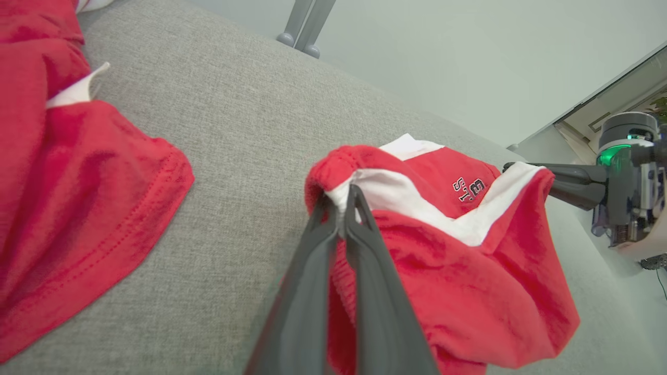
Q1. How much distance separates the camera from the red cloth at pixel (469, 291)?
Options: 85 millimeters | 143 millimeters
A1. 143 millimeters

Q2. Is the separation between the spot at (111, 47) and the camera under 260 millimeters?
Options: No | Yes
A2. Yes

Q3. What's the depth to the spot at (288, 147)?
Options: 190 millimeters | 88 millimeters | 41 millimeters
A3. 190 millimeters

Q4. Quick one: how much further out is the spot at (299, 48) than the spot at (547, 289)?
Options: 121 millimeters | 420 millimeters | 226 millimeters | 782 millimeters
A4. 420 millimeters

Q5. How much distance separates the camera from the spot at (127, 307)?
Options: 165 millimeters | 100 millimeters
A5. 100 millimeters

